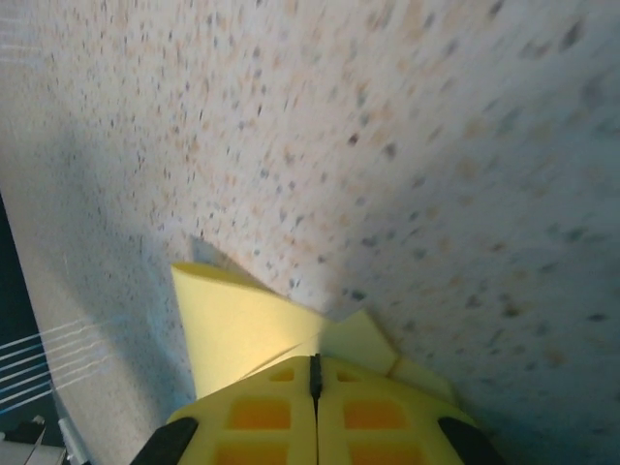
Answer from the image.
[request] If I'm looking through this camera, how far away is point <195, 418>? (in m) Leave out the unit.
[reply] 0.062
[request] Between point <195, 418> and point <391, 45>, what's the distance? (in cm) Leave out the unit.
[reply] 7.0
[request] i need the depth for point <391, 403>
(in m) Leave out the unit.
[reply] 0.069
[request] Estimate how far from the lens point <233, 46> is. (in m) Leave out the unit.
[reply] 0.091
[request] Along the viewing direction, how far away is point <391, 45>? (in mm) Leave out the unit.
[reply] 62
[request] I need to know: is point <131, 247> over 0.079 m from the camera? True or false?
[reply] true
